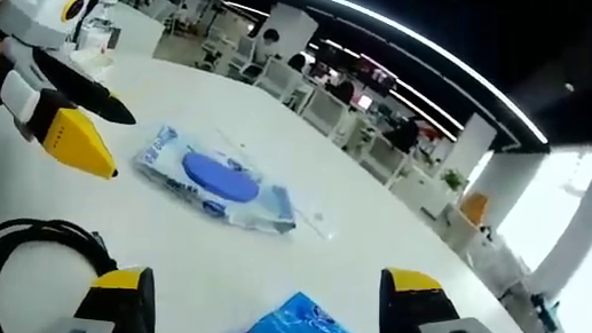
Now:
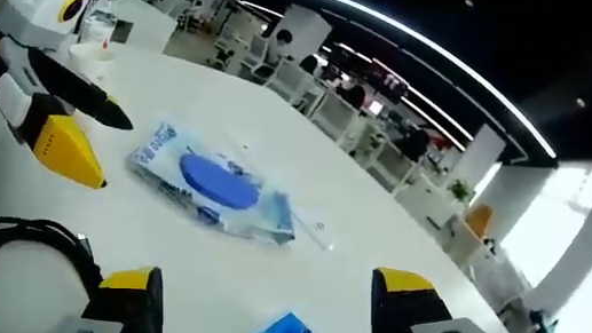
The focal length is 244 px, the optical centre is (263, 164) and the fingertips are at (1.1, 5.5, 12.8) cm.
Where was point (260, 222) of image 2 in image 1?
[263, 213]
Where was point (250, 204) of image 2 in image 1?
[251, 197]
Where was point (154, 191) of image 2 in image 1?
[160, 189]
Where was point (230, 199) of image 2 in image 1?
[232, 193]
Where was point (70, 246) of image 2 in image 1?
[85, 243]
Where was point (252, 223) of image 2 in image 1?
[255, 214]
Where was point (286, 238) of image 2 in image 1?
[288, 227]
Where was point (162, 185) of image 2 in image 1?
[167, 183]
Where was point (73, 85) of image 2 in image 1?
[77, 84]
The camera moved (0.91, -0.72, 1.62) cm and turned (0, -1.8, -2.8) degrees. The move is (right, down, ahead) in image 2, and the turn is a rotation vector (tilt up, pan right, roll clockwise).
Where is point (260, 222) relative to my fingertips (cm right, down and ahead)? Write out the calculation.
Match in image 1: (263, 213)
Lens distortion: small
Corrected for the turn = (263, 213) rotated by (0, 1.8, 2.8) degrees = (268, 213)
Shift in y = 213 - 222 = -9 px, too small to triangulate
Depth by eye ≈ 28.6 cm
Right of the camera = (x - centre x) * depth / focal length = (260 - 263) * 28.6 / 244 = -0.4 cm
Down from the camera = (y - centre y) * depth / focal length = (222 - 164) * 28.6 / 244 = 6.8 cm
Offset = (right, down, depth) - fingertips = (-0.4, 6.8, 28.6) - (1.1, 5.5, 12.8) = (-1.5, 1.3, 15.8) cm
Would closing now pinch that exact spot? no
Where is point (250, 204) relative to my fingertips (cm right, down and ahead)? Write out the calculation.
Match in image 1: (251, 197)
Lens distortion: small
Corrected for the turn = (251, 197) rotated by (0, 1.8, 2.8) degrees = (257, 197)
Shift in x = 257 - 250 = 7 px, too small to triangulate
Depth by eye ≈ 30.4 cm
Right of the camera = (x - centre x) * depth / focal length = (250 - 263) * 30.4 / 244 = -1.6 cm
Down from the camera = (y - centre y) * depth / focal length = (204 - 164) * 30.4 / 244 = 5.0 cm
Offset = (right, down, depth) - fingertips = (-1.6, 5.0, 30.4) - (1.1, 5.5, 12.8) = (-2.7, -0.5, 17.6) cm
Would closing now pinch that exact spot? no
